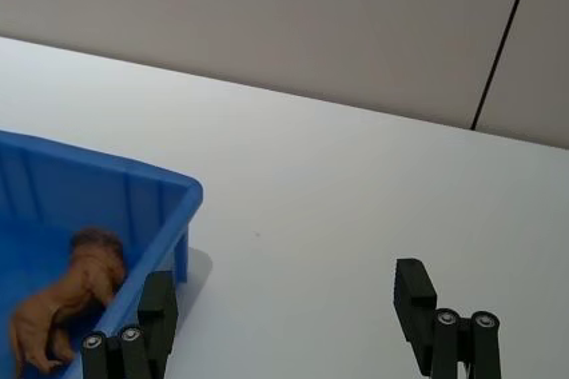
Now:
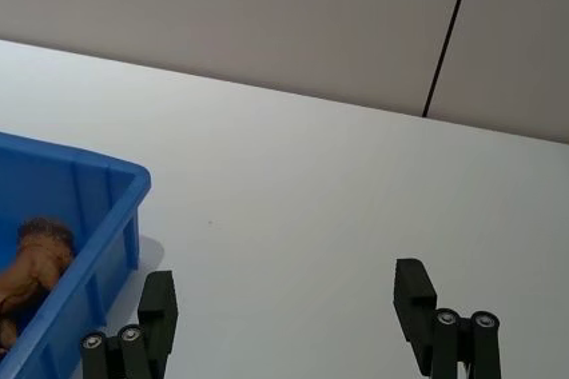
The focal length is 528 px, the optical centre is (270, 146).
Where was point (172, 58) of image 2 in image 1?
[217, 66]
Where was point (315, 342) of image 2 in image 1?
[368, 363]
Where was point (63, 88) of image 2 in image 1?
[110, 96]
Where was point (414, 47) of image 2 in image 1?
[465, 58]
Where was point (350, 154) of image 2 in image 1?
[399, 167]
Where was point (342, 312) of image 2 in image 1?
[395, 333]
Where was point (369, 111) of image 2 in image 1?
[416, 123]
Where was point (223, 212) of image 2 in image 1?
[271, 225]
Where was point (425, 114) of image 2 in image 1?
[474, 126]
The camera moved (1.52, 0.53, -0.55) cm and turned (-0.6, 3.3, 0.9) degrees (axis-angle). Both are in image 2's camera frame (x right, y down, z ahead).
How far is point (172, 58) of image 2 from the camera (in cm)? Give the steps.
In image 1: (217, 66)
Lens distortion: small
With the camera's turn undone = (217, 66) rotated by (0.6, -3.3, -0.9) degrees = (185, 61)
Parallax in x = 185 - 172 = 13 px
Pixels from centre = 185 - 270 = -85 px
Depth = (focal length * move right - pixels from centre * move ahead) / parallax = (528 * 1.52 - (-85) * (-0.55)) / 13 = (802.56 - 46.75) / 13 = 755.81 / 13 = 58.1 cm
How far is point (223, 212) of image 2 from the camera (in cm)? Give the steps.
In image 1: (271, 225)
Lens distortion: small
With the camera's turn undone = (271, 225) rotated by (0.6, -3.3, -0.9) degrees = (242, 220)
Parallax in x = 242 - 223 = 19 px
Pixels from centre = 242 - 270 = -28 px
Depth = (focal length * move right - pixels from centre * move ahead) / parallax = (528 * 1.52 - (-28) * (-0.55)) / 19 = (802.56 - 15.4) / 19 = 787.16 / 19 = 41.4 cm
